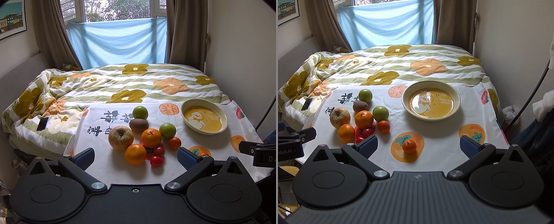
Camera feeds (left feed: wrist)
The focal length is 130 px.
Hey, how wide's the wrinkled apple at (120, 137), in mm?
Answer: 72
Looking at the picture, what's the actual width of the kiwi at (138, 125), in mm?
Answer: 63
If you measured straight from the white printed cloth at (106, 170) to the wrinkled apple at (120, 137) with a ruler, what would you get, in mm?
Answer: 103
